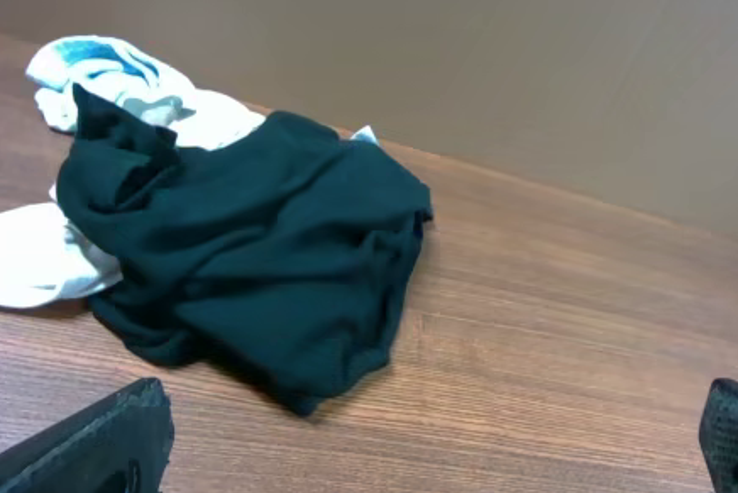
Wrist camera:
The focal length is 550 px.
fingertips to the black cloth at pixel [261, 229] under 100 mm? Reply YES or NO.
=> NO
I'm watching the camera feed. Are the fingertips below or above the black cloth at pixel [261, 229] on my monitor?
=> below
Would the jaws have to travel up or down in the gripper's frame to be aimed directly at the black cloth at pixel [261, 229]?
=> down
